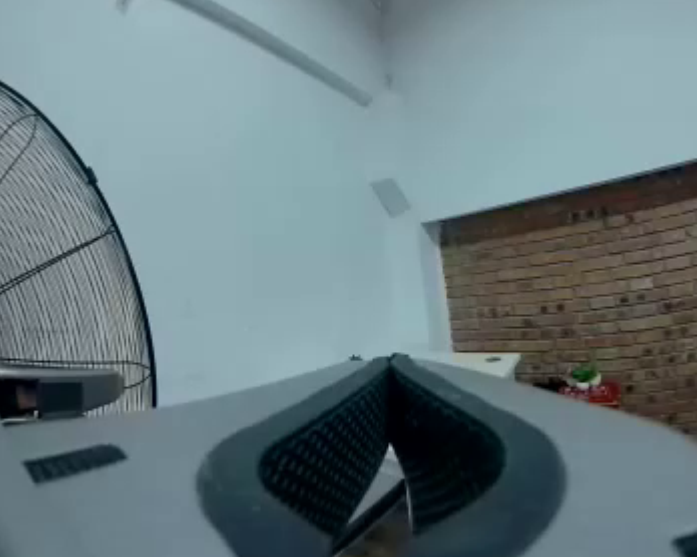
closer to camera: the point at <587, 197> or the point at <519, 365>? Answer: The point at <587, 197> is nearer the lens.
depth from camera for the brick wall near <657, 269> Answer: Maybe 874 mm.
